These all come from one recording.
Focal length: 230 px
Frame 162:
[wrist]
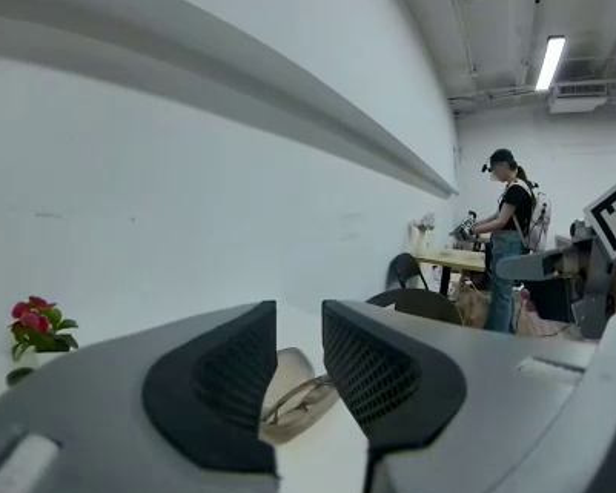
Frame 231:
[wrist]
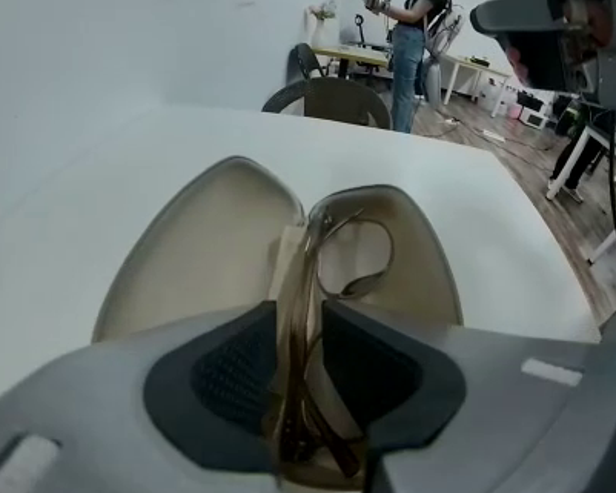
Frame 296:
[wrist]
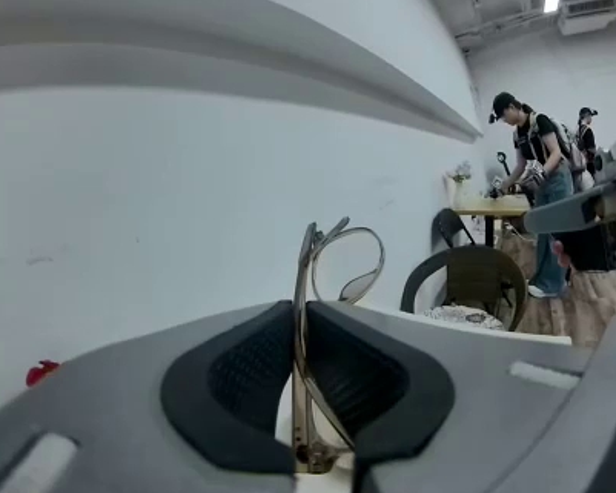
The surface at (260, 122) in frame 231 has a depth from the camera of 31.1cm.
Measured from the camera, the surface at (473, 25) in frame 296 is 204.3cm away.
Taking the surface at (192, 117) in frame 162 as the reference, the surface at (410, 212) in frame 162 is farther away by 144.6cm.
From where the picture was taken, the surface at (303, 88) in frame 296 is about 58.4cm away.
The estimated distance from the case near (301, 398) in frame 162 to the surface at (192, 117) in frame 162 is 63.8cm.
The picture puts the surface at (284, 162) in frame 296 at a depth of 57.2cm.
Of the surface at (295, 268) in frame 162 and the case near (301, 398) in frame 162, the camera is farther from the surface at (295, 268) in frame 162.
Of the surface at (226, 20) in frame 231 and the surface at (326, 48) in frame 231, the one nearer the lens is the surface at (226, 20) in frame 231.
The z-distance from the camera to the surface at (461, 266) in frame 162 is 159.1cm.
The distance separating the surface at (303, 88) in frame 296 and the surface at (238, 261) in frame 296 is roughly 53.2cm.
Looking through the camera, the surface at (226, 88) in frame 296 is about 43.0cm away.
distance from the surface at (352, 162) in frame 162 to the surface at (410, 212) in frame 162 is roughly 109.2cm
